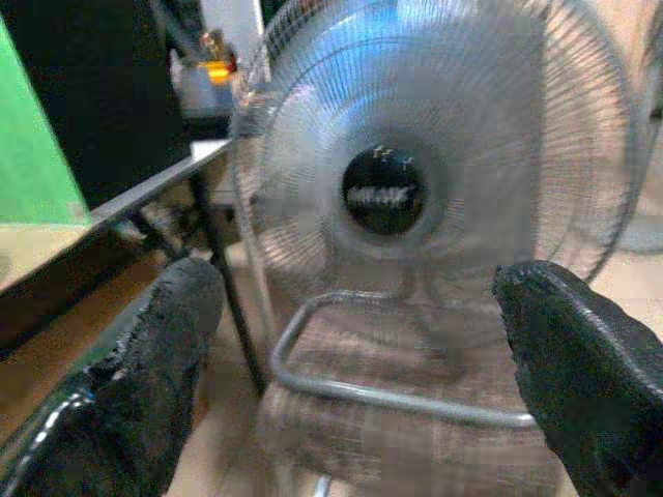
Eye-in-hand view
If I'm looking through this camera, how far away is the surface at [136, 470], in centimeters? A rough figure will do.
The depth is 7 cm.
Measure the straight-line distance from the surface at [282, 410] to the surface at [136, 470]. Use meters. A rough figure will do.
roughly 0.57 m
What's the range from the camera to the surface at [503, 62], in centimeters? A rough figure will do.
Depth: 36 cm.
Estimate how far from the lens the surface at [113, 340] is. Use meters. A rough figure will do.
The surface at [113, 340] sits about 0.07 m away.
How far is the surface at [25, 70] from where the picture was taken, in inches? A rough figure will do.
I'd estimate 16 in.
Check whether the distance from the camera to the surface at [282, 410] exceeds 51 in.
no
